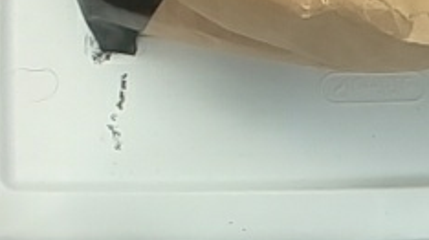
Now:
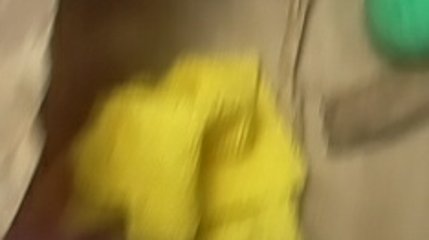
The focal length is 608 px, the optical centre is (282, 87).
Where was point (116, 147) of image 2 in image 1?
out of view
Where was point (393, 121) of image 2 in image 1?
out of view
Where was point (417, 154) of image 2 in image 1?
out of view
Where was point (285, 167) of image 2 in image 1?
out of view
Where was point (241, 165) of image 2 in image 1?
out of view
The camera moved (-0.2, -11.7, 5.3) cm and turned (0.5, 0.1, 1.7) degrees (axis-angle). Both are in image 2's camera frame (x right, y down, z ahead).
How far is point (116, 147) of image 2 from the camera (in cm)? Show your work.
Same point in image 1: out of view, so can't triangulate
Depth: about 19.2 cm
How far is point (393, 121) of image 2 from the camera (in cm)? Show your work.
Same point in image 1: out of view, so can't triangulate
Depth: about 23.9 cm
